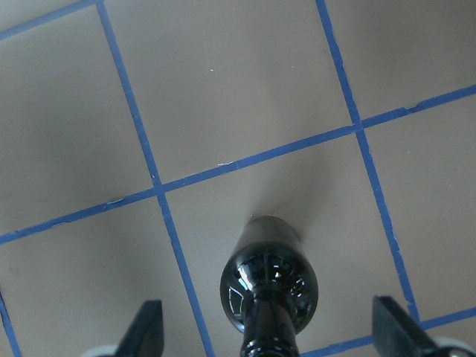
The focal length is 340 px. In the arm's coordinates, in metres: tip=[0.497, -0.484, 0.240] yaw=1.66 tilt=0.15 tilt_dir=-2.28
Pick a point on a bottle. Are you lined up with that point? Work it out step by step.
Bottle: at (268, 284)
Going straight down, the gripper lands at: (269, 264)
Offset right in the picture ≈ 0.000 m
Offset up in the picture ≈ -0.012 m
Picture right, in the arm's axes = (cos(yaw), sin(yaw)) = (cos(1.66), sin(1.66)) = (-0.089, 0.996)
Picture up, in the arm's axes = (-sin(yaw), cos(yaw)) = (-0.996, -0.089)
Move = offset right × picture right + offset up × picture up = 0.000 × (-0.089, 0.996) + (-0.012) × (-0.996, -0.089) = (0.012, 0.001) m
Goal = tip + move = (0.497, -0.484) + (0.012, 0.001) = (0.509, -0.483) m
Distance to move = √(0.012² + 0.001²) = 0.012 m
Lined up (within 0.02 m)? 0.012 < 0.02, so yes
